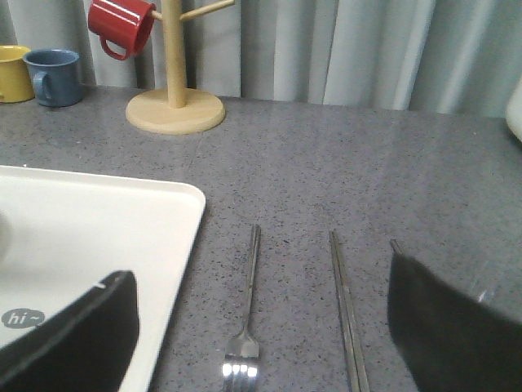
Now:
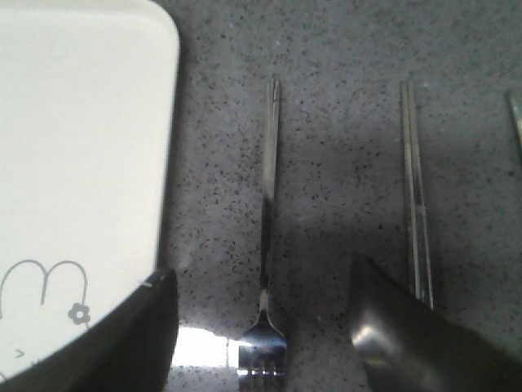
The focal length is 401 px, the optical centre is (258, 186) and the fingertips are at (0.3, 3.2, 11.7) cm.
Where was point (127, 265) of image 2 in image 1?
[152, 307]
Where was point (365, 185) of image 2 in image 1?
[311, 277]
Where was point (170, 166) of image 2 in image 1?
[190, 258]
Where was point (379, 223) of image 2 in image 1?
[321, 296]
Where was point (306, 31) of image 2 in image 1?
[275, 208]
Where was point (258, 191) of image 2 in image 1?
[244, 275]
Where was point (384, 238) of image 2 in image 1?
[324, 304]
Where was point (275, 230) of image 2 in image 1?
[253, 296]
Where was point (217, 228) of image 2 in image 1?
[215, 293]
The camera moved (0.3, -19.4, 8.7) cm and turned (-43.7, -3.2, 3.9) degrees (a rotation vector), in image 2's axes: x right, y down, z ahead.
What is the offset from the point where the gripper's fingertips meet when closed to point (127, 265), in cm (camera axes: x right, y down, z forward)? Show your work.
Same point in image 1: (152, 307)
Lens distortion: small
Corrected for the turn = (152, 307) rotated by (43.7, 3.2, -3.9) degrees = (168, -10)
Shift in y = -10 - 265 = -275 px
Pixels from centre = -10 - 186 = -196 px
Depth = (focal length * move down - pixels from centre * move ahead) / shift = (401 * (-19.4) - (-196) * 8.7) / (-275) = (-7779.4 - (-1705.2)) / (-275) = -6074.2 / (-275) = 22.1 cm
Right of the camera = (x - centre x) * depth / focal length = (127 - 258) * 22.1 / 401 = -7.2 cm
Down from the camera = (y - centre y) * depth / focal length = (265 - 186) * 22.1 / 401 = 4.4 cm
From the fingertips = (right, down, depth) - fingertips = (-7.2, 4.4, 22.1) - (0.3, 3.2, 11.7) = (-7.5, 1.2, 10.4) cm
Between the fingers? no
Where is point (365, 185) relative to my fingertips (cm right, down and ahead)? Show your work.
Same point in image 1: (311, 277)
Lens distortion: small
Corrected for the turn = (311, 277) rotated by (43.7, 3.2, -3.9) degrees = (339, -61)
Shift in y = -61 - 185 = -246 px
Pixels from centre = -61 - 186 = -247 px
Depth = (focal length * move down - pixels from centre * move ahead) / shift = (401 * (-19.4) - (-247) * 8.7) / (-246) = (-7779.4 - (-2148.9)) / (-246) = -5630.5 / (-246) = 22.9 cm
Right of the camera = (x - centre x) * depth / focal length = (365 - 258) * 22.9 / 401 = 6.1 cm
Down from the camera = (y - centre y) * depth / focal length = (185 - 186) * 22.9 / 401 = -0.1 cm
From the fingertips = (right, down, depth) - fingertips = (6.1, -0.1, 22.9) - (0.3, 3.2, 11.7) = (5.8, -3.3, 11.2) cm
Between the fingers? no
